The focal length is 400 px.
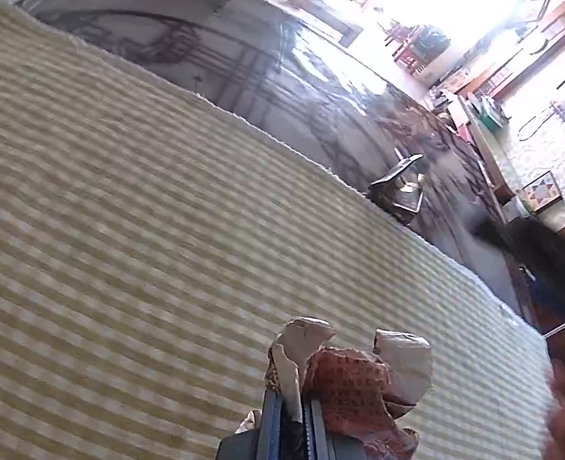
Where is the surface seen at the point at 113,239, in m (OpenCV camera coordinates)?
(-0.084, 0.002, 0.191)

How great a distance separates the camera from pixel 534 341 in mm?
415

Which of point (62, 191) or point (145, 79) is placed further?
point (145, 79)

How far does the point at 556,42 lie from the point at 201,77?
428.1cm

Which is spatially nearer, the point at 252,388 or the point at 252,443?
the point at 252,443

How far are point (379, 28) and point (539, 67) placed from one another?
2.083 metres

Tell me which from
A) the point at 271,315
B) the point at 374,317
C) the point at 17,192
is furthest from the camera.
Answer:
the point at 374,317

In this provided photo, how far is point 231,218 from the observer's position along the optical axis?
0.804 ft

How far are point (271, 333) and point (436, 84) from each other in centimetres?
505.4

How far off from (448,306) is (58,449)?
31.7 cm

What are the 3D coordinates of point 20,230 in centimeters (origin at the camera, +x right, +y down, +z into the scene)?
(-12.4, -0.6, 16.4)

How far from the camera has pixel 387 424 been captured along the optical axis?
0.102 metres

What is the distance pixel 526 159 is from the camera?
295.7cm

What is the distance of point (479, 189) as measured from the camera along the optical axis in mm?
623

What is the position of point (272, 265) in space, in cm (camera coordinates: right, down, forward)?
(-0.6, 2.1, 24.0)

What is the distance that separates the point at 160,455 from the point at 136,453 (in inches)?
0.41

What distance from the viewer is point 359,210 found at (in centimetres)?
33.7

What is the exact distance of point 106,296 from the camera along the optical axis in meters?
0.170

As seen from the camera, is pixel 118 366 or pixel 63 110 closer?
pixel 118 366

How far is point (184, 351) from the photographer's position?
0.176 m

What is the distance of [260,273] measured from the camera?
23.1 centimetres

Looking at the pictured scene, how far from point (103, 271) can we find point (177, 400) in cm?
7.0

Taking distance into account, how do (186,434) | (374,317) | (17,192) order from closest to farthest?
(186,434)
(17,192)
(374,317)
